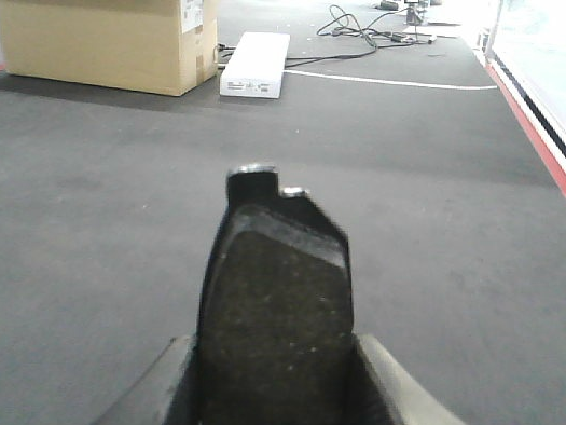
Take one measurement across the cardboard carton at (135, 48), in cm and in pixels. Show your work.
Real size: about 50.6 cm
Opposite edges: (2, 48), (217, 48)
Apparent size = 217 - 2 = 215 px
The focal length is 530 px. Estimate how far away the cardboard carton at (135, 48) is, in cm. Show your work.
Distance from the camera = focal length * real size / apparent size = 530 * 50.6 / 215 = 124.7 cm
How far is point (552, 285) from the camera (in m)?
0.620
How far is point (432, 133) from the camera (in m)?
1.083
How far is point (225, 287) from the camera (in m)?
0.112
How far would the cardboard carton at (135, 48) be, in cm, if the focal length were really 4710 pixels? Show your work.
Distance from the camera = focal length * real size / apparent size = 4710 * 50.6 / 215 = 1108.5 cm
